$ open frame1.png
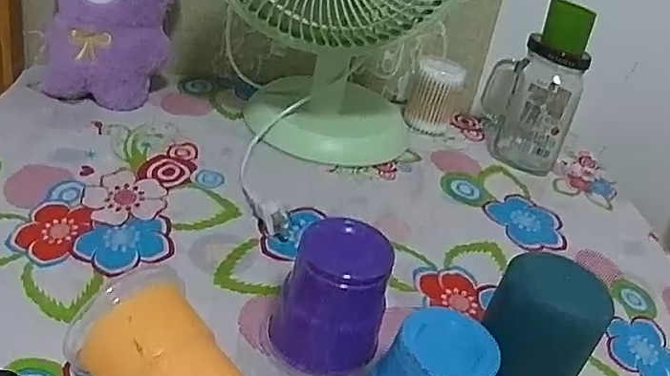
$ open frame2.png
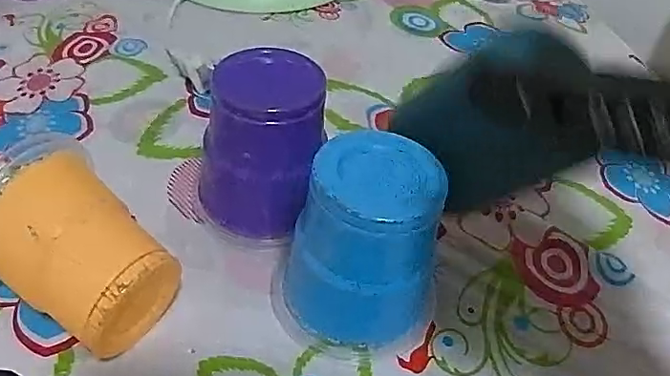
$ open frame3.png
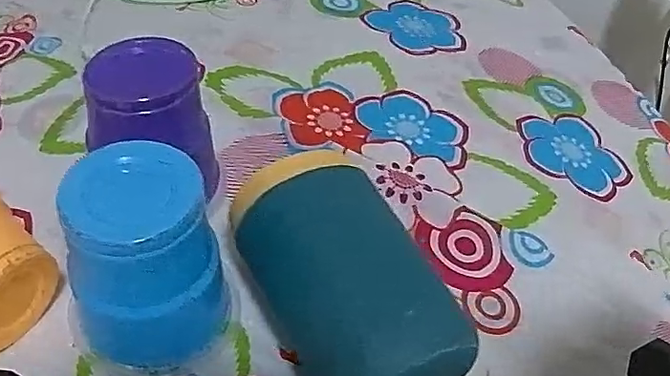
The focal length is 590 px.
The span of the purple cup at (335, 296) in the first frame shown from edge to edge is 5.8 cm.
